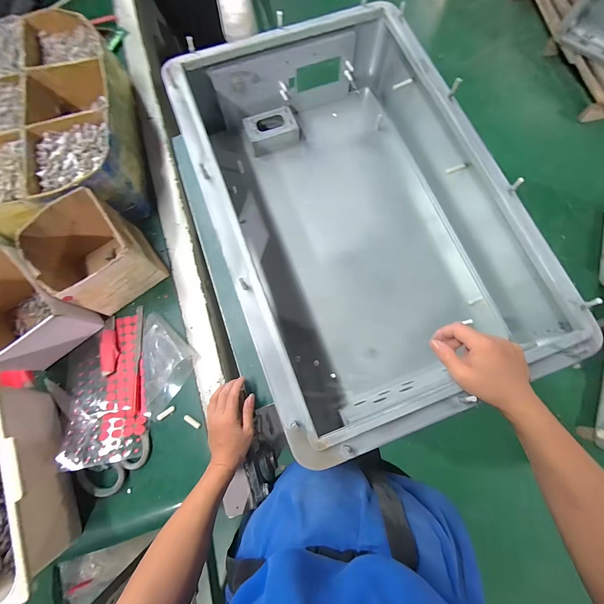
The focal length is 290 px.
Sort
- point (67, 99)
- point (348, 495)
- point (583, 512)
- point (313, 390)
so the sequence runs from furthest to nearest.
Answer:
1. point (67, 99)
2. point (313, 390)
3. point (348, 495)
4. point (583, 512)

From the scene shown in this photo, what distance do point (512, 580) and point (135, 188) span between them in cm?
172.5

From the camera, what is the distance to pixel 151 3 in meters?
1.329

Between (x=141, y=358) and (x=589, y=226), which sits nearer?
(x=141, y=358)

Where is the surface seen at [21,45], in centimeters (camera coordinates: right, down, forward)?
(-51.2, -46.7, 55.3)

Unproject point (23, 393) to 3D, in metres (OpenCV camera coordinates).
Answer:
(-0.457, 0.151, 0.475)

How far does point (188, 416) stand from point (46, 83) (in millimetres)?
660

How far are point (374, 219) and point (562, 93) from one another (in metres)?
1.905

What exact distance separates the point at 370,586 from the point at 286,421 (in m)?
0.158

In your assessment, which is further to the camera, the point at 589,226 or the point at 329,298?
the point at 589,226

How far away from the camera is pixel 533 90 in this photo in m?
1.622

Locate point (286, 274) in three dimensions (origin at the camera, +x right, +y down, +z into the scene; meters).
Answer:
(-0.026, -0.048, 0.523)

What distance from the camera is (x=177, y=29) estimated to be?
56.64 inches

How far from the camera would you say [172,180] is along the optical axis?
0.595m

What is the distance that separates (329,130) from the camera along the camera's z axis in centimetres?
61.8

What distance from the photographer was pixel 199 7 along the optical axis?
1.455m

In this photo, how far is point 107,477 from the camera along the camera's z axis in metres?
0.441

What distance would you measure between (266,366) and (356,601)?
0.721 ft

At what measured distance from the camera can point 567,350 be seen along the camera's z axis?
339 millimetres

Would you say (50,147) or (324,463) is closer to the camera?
(324,463)

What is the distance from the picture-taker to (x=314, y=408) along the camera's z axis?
0.469 metres

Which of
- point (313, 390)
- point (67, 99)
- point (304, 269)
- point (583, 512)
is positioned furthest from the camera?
point (67, 99)

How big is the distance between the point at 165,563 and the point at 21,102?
0.737 metres
